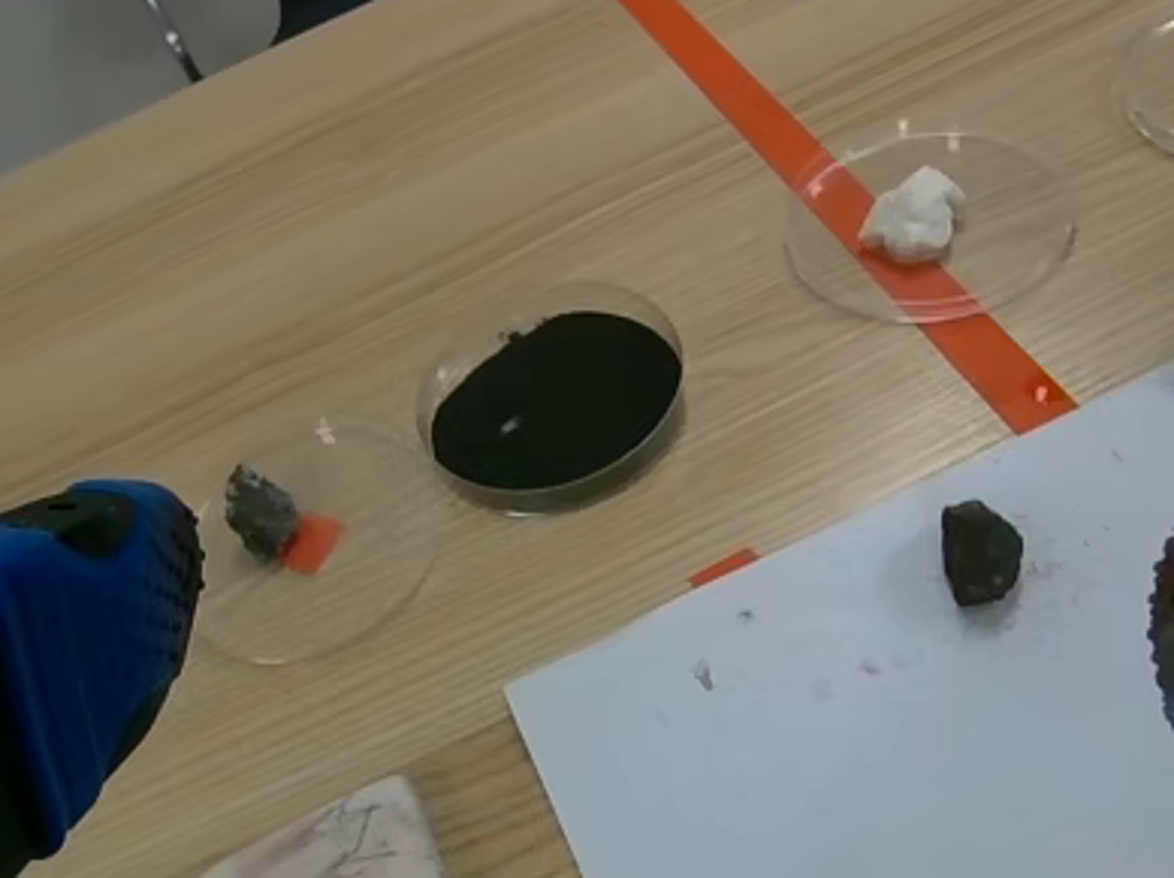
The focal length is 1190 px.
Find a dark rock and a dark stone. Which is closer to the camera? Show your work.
Dark rock: pixel (261, 508), depth ≈ 37.4 cm
Dark stone: pixel (976, 541), depth ≈ 30.2 cm
Comparison: 30.2 < 37.4
Closer to the camera: dark stone
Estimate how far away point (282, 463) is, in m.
0.408
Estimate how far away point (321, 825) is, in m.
0.307
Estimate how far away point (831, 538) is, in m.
0.335
